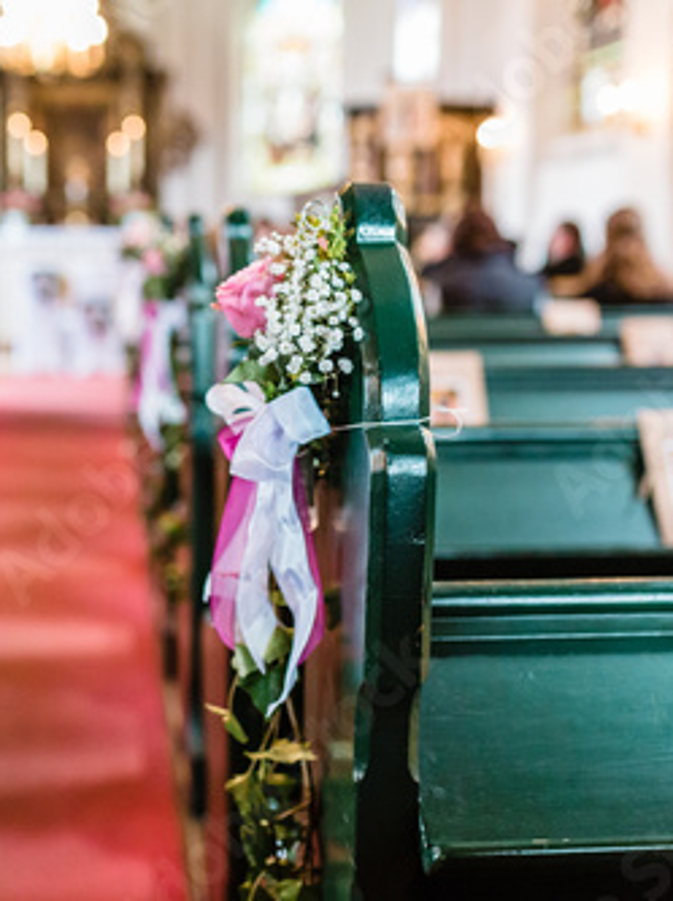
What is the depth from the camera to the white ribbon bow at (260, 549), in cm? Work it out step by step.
Edge pixels: (268, 400), (268, 716)
Real size parallel to the image plane ≈ 35.9 cm
Size in pixels = 716 - 400 = 316 px
Focal length ≈ 1180 px
Depth = focal length · real size / size in pixels = 1180 · 35.9 / 316 = 134.1 cm
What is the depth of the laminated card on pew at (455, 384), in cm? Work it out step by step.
Edge pixels: (458, 349), (458, 428)
Real size parallel to the image plane ≈ 18.3 cm
Size in pixels = 428 - 349 = 79 px
Depth = focal length · real size / size in pixels = 1180 · 18.3 / 79 = 273.3 cm
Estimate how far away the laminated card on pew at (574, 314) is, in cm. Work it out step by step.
Edge pixels: (539, 316), (601, 316)
Real size parallel to the image plane ≈ 20.1 cm
Size in pixels = 601 - 539 = 62 px
Depth = focal length · real size / size in pixels = 1180 · 20.1 / 62 = 382.5 cm
